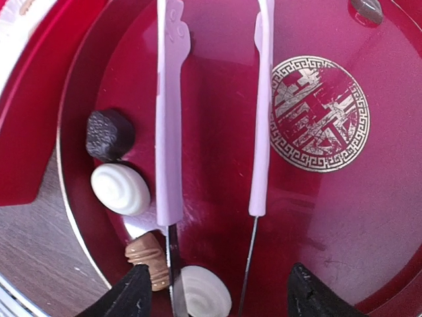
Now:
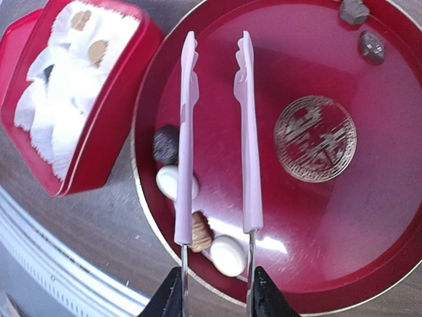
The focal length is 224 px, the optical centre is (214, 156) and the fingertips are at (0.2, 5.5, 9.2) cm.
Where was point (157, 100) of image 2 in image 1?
[99, 77]
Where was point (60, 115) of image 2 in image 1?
out of view
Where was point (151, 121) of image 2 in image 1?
[89, 104]
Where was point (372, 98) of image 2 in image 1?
[378, 60]
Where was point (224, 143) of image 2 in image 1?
[186, 126]
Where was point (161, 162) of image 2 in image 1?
[99, 159]
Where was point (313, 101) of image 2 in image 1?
[307, 62]
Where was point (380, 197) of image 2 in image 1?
[409, 186]
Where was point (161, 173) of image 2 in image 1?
[98, 173]
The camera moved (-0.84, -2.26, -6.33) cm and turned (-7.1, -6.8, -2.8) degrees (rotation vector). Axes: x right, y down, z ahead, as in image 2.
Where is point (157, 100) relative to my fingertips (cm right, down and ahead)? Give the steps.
In image 1: (99, 77)
Lens distortion: too large to triangulate
Depth ≈ 19.4 cm
Right of the camera ≈ -5.1 cm
Down from the camera ≈ -5.1 cm
Offset = (right, down, depth) - fingertips = (-5.1, -5.1, 19.4) - (0.2, 5.5, 9.2) = (-5.3, -10.6, 10.2) cm
Is that point where the fingertips would close? no
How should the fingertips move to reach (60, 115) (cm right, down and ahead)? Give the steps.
In image 1: out of view, so can't triangulate
Depth ≈ 20.8 cm
Right of the camera ≈ -17.2 cm
Down from the camera ≈ -4.6 cm
Offset = (right, down, depth) - fingertips = (-17.2, -4.6, 20.8) - (0.2, 5.5, 9.2) = (-17.4, -10.1, 11.6) cm
Is that point where the fingertips would close? no
